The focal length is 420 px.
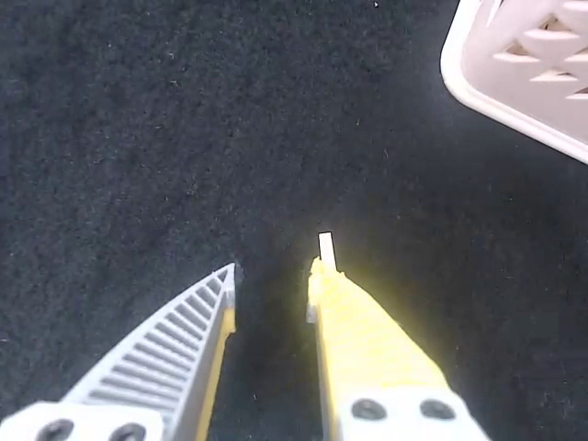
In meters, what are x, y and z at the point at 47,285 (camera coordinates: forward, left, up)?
(0.144, 0.081, -0.024)

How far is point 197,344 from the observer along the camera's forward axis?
0.315 ft

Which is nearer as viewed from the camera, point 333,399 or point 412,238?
point 333,399

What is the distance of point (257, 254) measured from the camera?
15.7cm

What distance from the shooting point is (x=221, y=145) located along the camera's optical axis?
0.16 m

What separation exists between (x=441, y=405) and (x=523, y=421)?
123mm

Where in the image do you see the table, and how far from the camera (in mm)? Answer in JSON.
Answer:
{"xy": [138, 110], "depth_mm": 156}

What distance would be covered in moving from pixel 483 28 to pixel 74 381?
191 mm

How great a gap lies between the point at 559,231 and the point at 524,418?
0.262 ft

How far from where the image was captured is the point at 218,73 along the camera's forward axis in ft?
0.53

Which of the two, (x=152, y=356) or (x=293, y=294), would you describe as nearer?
(x=152, y=356)

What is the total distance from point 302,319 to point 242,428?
0.04m

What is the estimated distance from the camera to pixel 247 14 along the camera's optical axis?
0.17 metres

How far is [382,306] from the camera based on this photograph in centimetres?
16.4

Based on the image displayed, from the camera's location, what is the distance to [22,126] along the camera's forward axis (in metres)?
0.15

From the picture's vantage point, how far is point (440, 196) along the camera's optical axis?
173 millimetres

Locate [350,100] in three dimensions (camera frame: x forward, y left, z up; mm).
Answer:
(170, -27, 46)
